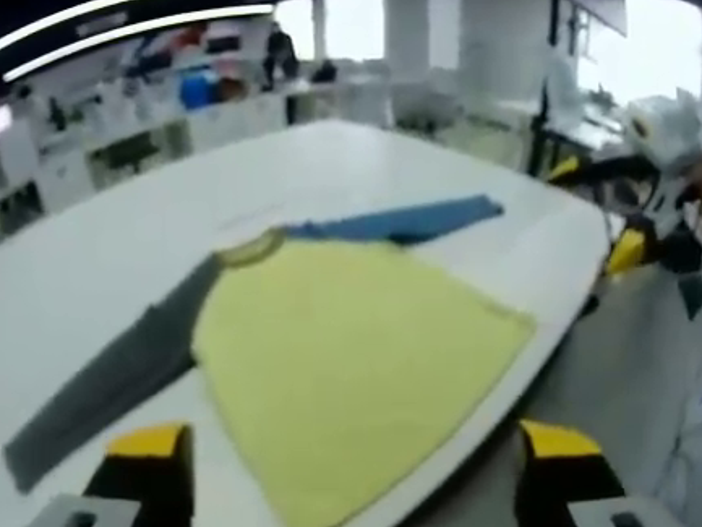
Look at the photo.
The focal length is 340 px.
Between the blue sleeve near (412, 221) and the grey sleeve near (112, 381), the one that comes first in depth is the grey sleeve.
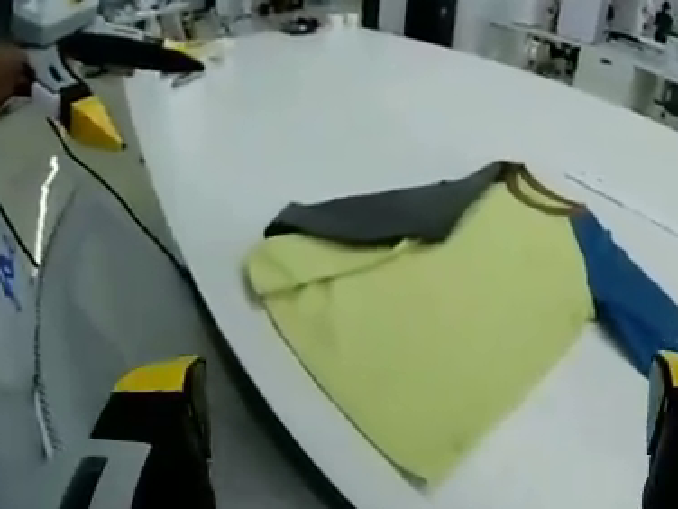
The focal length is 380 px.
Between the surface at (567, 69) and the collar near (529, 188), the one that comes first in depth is the collar near (529, 188).
